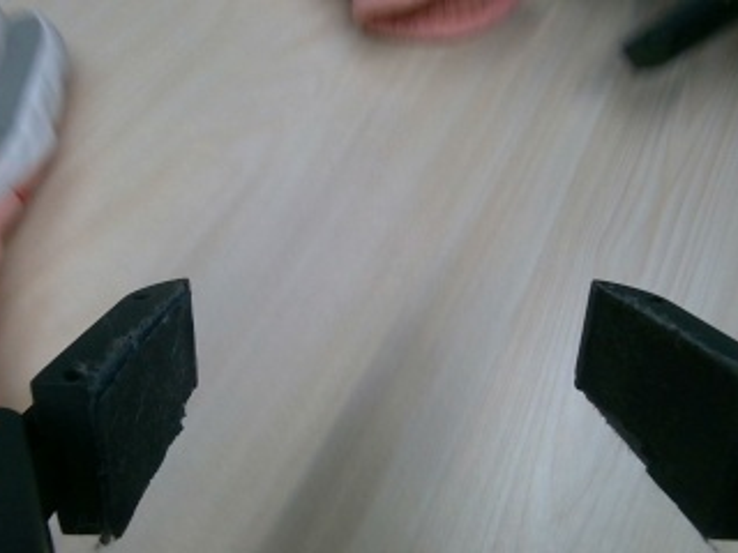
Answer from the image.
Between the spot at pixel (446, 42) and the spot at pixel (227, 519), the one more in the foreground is the spot at pixel (227, 519).
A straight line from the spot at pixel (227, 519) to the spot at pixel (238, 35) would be 21.5 cm long.
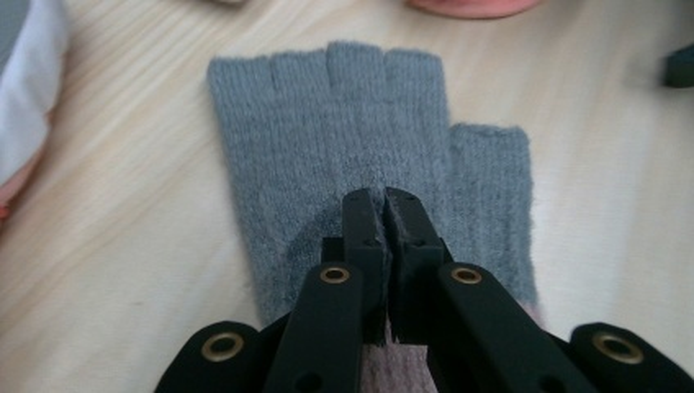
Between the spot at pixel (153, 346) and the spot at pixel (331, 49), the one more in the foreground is the spot at pixel (153, 346).
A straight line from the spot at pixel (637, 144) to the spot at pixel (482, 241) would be 9.8 cm long.
